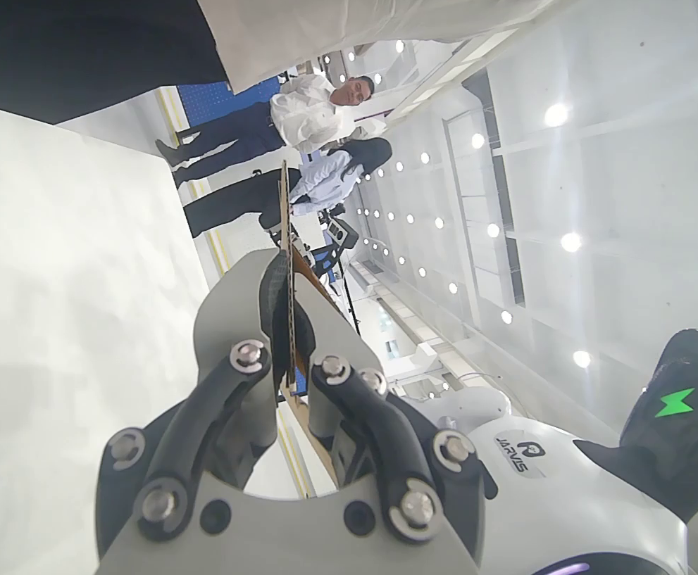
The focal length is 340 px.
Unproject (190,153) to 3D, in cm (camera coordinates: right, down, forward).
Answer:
(-117.9, -101.5, 234.6)

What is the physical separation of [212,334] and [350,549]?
0.066 meters

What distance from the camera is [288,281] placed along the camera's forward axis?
0.120 metres

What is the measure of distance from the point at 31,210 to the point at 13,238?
0.158ft

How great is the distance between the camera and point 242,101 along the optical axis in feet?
9.228

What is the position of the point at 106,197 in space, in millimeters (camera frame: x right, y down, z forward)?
(-365, -137, 450)

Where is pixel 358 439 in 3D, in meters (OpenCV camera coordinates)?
(0.002, 0.034, 0.076)

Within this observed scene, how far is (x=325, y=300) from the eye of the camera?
4.59 inches

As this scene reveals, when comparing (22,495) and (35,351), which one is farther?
(35,351)

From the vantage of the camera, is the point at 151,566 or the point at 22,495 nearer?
the point at 151,566

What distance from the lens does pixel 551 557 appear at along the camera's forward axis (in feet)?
1.366

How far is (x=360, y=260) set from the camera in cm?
742.6

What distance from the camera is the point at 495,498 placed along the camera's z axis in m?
0.484

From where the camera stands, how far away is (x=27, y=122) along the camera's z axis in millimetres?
311

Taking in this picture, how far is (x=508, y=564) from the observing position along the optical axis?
0.432 meters

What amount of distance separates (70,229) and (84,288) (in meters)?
0.075

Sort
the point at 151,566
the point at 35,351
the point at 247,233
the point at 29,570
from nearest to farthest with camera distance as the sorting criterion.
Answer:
the point at 151,566 → the point at 29,570 → the point at 35,351 → the point at 247,233

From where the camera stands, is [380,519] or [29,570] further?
[29,570]

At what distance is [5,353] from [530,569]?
60.6 centimetres

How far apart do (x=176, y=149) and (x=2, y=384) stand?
259.6 cm

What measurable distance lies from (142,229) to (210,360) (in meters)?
0.579

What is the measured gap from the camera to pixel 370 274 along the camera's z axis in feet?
23.321

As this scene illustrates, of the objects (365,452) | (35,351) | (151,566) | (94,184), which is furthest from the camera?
(94,184)
